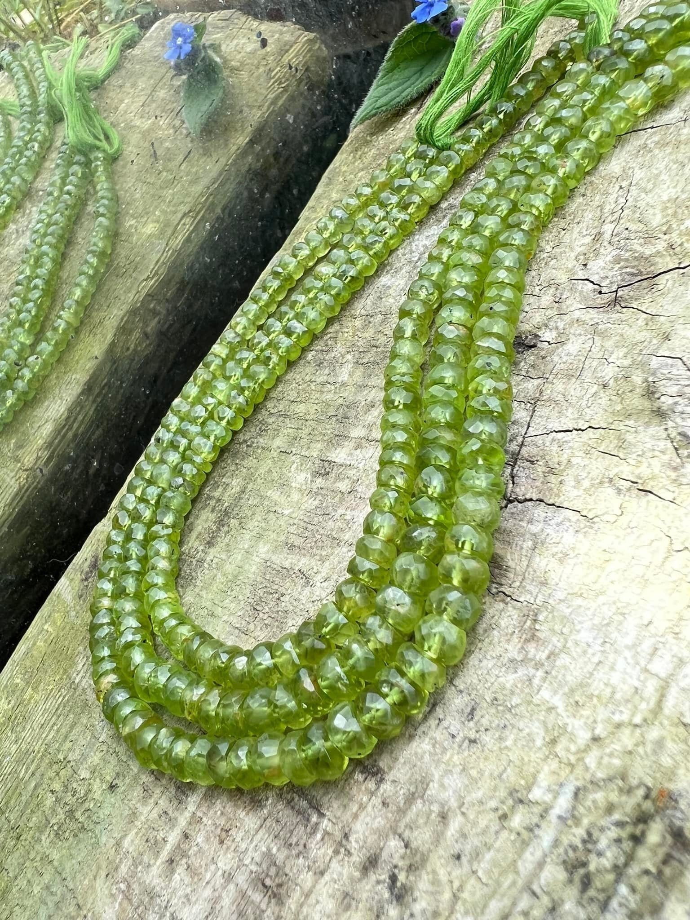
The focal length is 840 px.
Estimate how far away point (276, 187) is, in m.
0.197
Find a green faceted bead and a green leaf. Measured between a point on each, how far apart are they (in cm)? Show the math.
Green faceted bead: pixel (349, 732), depth ≈ 10.2 cm
Green leaf: pixel (407, 70), depth ≈ 17.2 cm
Gap across the image ≈ 11.3 cm
Depth gap = 17.2 − 10.2 = 7.0 cm
Straight-line distance = √(gap across the image² + depth gap²) = √(11.3² + 7.0²) = 13.3 cm
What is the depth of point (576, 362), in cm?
11.5
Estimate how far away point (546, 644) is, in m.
0.100
